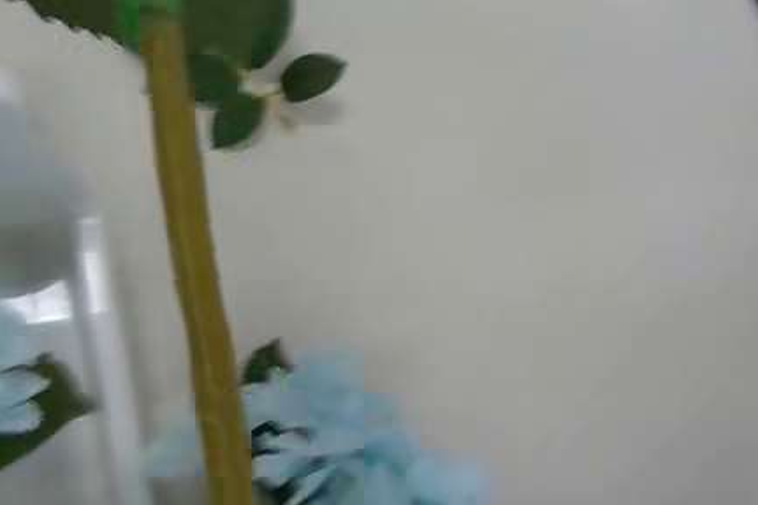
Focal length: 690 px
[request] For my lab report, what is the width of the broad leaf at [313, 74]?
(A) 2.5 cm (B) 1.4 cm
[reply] (A) 2.5 cm
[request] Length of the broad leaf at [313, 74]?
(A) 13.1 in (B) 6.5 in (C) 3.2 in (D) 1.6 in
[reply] (D) 1.6 in
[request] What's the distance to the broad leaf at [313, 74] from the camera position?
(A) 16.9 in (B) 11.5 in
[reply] (A) 16.9 in
